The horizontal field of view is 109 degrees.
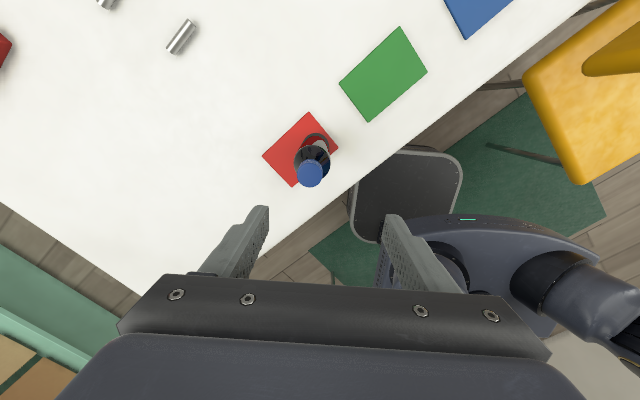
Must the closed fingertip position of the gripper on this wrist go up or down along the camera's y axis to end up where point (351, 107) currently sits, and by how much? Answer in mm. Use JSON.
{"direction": "up", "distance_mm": 188}

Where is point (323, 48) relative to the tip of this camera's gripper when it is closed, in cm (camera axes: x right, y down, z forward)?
(0.1, -27.5, 23.0)

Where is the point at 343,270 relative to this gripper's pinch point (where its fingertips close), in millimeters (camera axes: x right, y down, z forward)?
(152, 453, 1364)

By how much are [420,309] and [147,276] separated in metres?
0.727

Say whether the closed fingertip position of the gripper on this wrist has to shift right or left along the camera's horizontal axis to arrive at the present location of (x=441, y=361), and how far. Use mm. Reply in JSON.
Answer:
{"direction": "right", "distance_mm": 24}

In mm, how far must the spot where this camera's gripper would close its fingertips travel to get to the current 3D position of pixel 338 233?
1275

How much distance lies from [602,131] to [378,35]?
2.668 ft

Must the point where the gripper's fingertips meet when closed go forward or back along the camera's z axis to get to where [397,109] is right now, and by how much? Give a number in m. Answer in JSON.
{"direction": "forward", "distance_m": 0.265}

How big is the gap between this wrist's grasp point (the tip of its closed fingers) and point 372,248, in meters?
1.365

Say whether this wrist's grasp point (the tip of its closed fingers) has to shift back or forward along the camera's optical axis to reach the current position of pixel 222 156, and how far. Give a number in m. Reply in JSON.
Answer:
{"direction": "forward", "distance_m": 0.305}

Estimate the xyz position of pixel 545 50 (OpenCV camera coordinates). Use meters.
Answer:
(1.023, -0.678, 1.042)

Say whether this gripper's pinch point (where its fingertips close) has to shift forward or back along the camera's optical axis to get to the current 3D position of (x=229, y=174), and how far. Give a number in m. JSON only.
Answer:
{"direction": "forward", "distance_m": 0.320}

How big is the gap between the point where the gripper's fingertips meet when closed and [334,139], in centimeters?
31.9

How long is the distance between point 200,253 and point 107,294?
5.759 feet

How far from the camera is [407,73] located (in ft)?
1.314

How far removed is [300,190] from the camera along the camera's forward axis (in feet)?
1.619

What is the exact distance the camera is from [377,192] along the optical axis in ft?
3.458

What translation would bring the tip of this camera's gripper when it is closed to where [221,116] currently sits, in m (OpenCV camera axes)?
(-0.193, -0.175, 0.276)

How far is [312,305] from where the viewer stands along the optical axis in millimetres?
66

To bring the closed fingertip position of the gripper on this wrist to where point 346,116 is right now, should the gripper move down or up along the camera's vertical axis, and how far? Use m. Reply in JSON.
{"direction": "up", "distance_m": 0.173}
